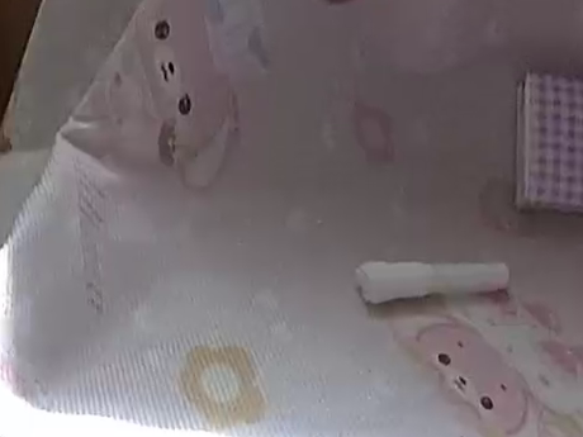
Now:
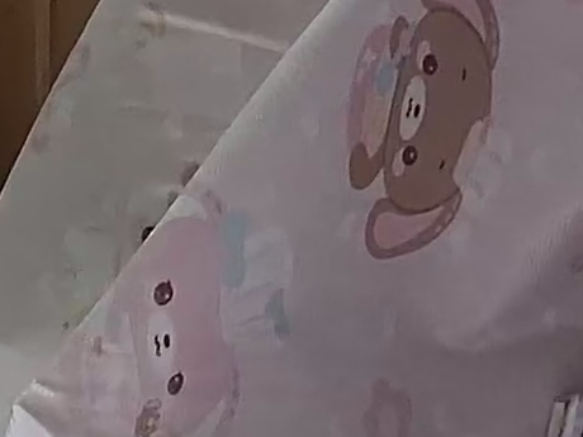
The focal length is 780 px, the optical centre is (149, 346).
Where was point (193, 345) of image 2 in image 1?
[194, 76]
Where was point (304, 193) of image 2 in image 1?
out of view
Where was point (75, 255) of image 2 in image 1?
[96, 67]
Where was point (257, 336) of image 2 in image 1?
[245, 65]
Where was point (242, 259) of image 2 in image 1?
[219, 2]
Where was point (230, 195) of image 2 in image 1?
out of view
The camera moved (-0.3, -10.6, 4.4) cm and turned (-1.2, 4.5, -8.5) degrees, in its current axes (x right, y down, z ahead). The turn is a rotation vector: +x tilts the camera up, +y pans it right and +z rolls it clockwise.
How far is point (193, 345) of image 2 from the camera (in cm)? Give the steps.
Same point in image 1: (194, 76)
Lens distortion: too large to triangulate
Depth by eye ~ 23.3 cm
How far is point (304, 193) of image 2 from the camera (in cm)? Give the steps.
Same point in image 1: out of view, so can't triangulate
Depth by eye ~ 22.8 cm
